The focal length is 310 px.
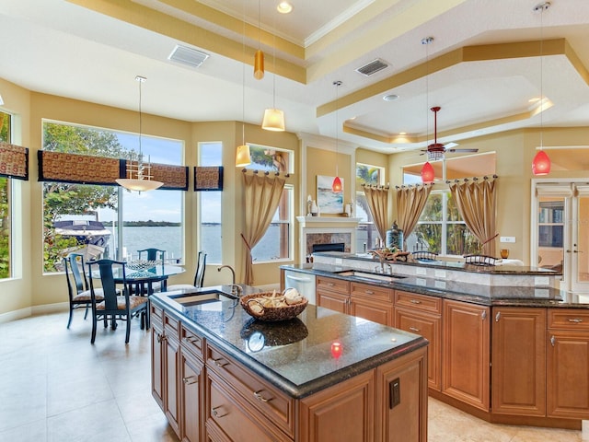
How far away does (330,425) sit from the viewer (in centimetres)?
118

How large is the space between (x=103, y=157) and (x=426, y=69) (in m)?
5.30

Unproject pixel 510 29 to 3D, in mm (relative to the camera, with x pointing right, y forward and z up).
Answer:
(2133, 3104, 1887)

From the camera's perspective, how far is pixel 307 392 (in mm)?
1104

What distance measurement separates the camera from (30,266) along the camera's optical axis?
500 cm

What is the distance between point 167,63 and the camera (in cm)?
391

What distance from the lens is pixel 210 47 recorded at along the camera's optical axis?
3.32m

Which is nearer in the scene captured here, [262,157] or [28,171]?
[28,171]

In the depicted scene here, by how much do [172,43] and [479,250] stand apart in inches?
276

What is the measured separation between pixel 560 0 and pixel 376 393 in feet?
10.7

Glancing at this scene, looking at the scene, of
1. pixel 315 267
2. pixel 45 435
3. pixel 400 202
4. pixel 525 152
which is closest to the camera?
pixel 45 435

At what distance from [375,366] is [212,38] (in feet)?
11.4

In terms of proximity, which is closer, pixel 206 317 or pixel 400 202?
pixel 206 317

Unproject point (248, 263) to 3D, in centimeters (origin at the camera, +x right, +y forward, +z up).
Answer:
(-93, 631, -86)

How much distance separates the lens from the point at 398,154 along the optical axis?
8.81 metres

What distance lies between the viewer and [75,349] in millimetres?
3736

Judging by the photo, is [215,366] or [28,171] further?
[28,171]

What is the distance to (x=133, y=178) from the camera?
5.66 m

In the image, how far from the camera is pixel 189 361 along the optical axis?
73.4 inches

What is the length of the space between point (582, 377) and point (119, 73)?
585 cm

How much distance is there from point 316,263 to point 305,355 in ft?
11.1

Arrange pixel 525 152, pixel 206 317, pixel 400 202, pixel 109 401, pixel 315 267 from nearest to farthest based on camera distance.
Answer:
1. pixel 206 317
2. pixel 109 401
3. pixel 315 267
4. pixel 525 152
5. pixel 400 202

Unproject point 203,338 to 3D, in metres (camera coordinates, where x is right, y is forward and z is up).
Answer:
(-0.49, 1.71, -0.64)
